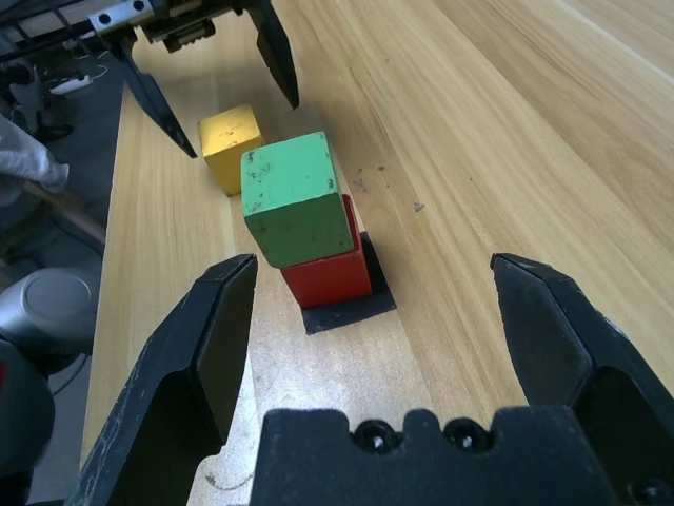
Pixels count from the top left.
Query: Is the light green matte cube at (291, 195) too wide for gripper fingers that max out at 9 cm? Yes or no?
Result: No
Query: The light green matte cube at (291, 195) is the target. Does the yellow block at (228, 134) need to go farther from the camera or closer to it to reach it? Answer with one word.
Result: Closer
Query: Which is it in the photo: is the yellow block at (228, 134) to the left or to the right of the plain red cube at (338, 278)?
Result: Left
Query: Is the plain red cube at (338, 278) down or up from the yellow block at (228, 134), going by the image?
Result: Down
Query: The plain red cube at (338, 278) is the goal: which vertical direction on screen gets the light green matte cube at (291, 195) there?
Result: Down
